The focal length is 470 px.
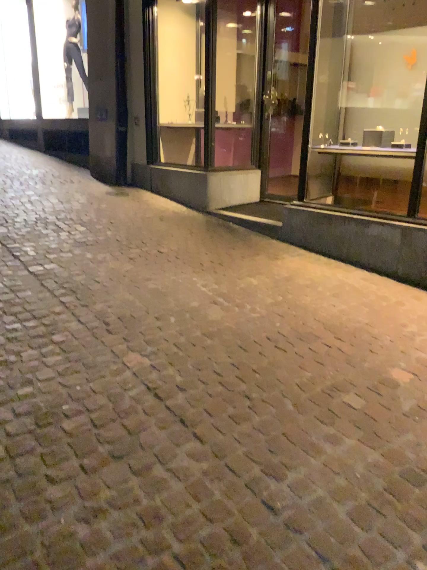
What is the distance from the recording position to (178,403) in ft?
6.98

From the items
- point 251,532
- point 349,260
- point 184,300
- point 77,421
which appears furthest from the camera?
point 349,260

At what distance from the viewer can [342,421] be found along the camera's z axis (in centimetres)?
209

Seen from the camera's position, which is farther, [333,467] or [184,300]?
[184,300]

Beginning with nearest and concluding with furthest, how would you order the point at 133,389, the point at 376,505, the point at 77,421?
1. the point at 376,505
2. the point at 77,421
3. the point at 133,389

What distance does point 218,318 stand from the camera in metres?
2.92

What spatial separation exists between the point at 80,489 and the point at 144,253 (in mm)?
2541

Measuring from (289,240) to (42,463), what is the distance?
3360mm

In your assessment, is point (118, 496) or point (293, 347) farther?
point (293, 347)

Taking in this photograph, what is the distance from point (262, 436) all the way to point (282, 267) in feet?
7.02

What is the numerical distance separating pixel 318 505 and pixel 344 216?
9.65ft

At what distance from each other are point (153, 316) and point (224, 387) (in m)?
0.81

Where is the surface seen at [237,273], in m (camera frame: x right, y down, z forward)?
(0.20, -0.04, 3.70)

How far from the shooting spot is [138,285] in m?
3.33

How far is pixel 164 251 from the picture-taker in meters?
4.09

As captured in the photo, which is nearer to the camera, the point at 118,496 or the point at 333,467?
the point at 118,496

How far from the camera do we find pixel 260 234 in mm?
4855

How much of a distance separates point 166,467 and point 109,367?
73 centimetres

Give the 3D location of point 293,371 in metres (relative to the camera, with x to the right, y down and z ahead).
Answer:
(0.41, 0.48, 2.43)

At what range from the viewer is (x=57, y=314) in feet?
9.24

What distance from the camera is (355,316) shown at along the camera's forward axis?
3.10m

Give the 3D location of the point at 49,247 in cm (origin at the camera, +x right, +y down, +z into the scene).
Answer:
(-136, -26, 393)

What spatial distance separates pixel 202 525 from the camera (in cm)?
153
